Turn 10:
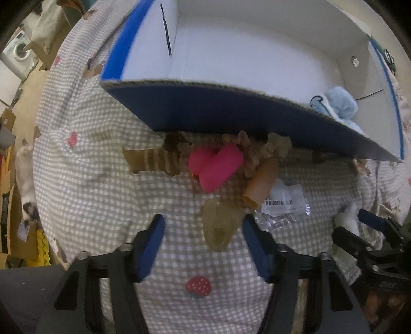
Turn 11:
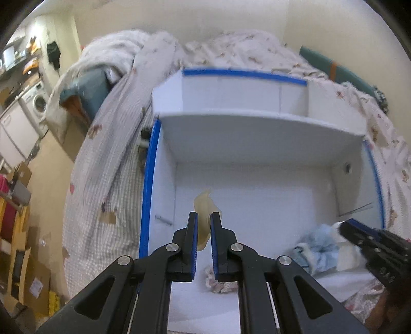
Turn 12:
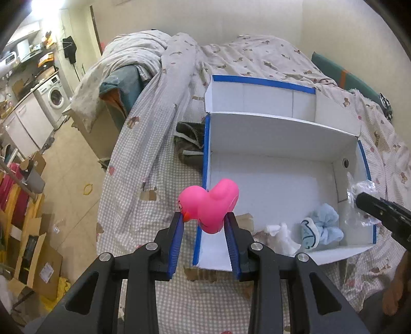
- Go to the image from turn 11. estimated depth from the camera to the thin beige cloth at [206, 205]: 13.5 cm
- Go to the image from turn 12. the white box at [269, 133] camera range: 26.9 cm
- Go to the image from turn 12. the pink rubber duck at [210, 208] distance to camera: 11.0 cm
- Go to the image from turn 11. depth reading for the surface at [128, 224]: 25.8 cm
